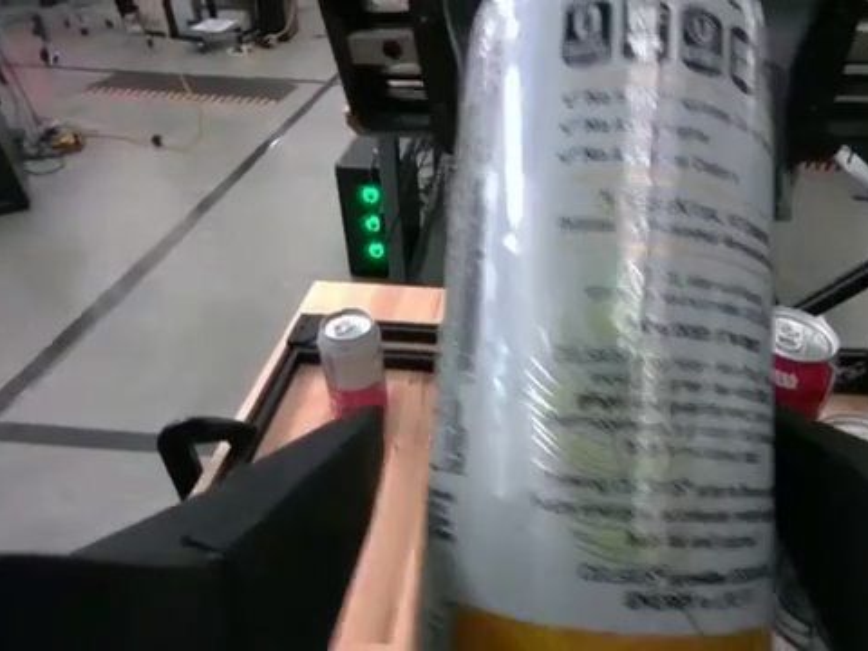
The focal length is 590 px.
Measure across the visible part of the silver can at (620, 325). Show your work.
True size: about 4.5 cm
Opposite edges: (445, 324), (769, 326)
Apparent size = sqrt((769 - 445)^2 + (326 - 324)^2) = 324 px
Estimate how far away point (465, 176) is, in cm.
8.6
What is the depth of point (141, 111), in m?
3.870
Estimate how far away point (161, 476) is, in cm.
163.5
